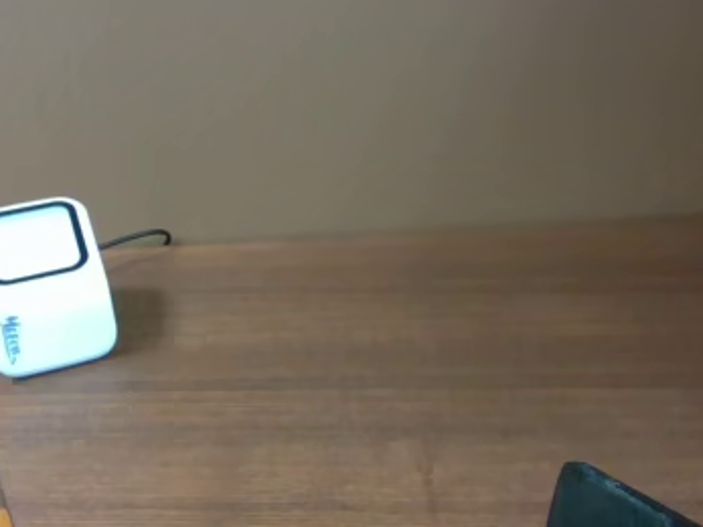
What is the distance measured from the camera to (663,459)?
1.236ft

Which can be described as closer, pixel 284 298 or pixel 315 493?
pixel 315 493

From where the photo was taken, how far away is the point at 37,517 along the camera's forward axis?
0.322 m

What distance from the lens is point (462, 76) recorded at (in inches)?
22.41

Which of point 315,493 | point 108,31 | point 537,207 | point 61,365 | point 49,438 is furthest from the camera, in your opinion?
point 537,207

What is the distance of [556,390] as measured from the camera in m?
0.428

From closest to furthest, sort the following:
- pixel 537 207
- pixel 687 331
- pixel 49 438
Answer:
pixel 49 438 → pixel 687 331 → pixel 537 207

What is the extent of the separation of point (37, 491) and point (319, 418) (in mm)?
166

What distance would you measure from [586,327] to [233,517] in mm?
283

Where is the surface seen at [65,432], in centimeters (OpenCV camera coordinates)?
(-17.5, 10.4, 38.1)

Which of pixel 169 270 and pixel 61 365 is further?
pixel 169 270

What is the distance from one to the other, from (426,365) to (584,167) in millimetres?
275

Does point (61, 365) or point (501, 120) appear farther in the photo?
point (501, 120)

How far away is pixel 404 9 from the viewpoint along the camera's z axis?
1.769ft

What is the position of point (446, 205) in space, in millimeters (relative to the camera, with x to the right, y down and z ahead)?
(83, -53, 625)

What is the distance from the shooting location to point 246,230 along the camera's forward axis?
61.8 centimetres

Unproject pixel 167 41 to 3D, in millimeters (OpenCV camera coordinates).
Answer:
(-154, -187, 531)

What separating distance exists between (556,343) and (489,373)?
0.193 ft

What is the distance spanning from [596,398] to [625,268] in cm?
17.7

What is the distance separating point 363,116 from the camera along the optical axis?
0.578 m

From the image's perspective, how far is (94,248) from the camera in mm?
456

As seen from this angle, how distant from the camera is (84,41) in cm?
52.4

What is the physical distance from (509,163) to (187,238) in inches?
11.84
